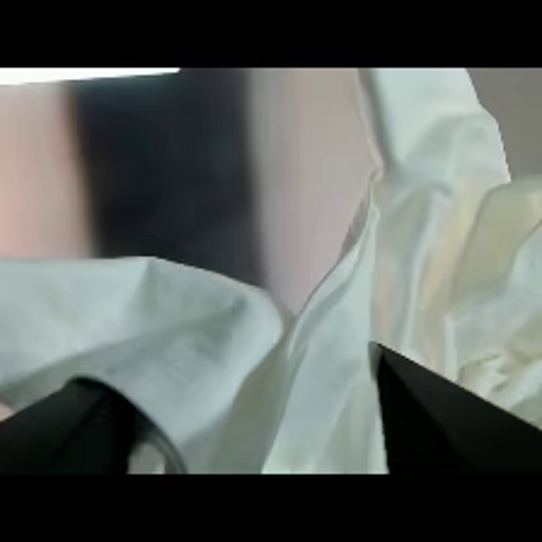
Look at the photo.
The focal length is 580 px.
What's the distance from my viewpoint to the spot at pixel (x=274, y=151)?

about 21.2 cm

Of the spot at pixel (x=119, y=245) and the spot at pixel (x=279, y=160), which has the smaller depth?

the spot at pixel (x=119, y=245)

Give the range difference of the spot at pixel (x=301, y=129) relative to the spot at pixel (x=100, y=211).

about 4.7 cm

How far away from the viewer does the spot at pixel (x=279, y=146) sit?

about 21.3 cm

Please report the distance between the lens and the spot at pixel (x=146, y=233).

about 18.2 cm

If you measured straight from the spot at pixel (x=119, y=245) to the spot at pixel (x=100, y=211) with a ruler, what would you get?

about 1.2 cm

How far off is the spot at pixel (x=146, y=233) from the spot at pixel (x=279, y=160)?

about 6.1 cm

